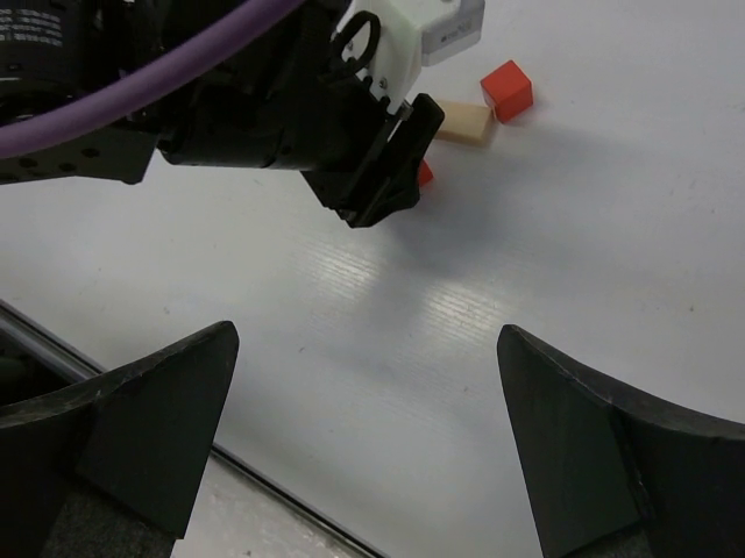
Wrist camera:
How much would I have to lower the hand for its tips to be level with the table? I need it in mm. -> 212
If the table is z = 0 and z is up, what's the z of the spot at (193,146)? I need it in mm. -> 204
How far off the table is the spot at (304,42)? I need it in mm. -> 215
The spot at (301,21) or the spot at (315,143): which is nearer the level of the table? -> spot at (315,143)
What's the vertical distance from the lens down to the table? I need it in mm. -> 350
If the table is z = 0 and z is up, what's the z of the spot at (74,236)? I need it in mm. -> 0
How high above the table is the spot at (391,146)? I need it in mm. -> 108
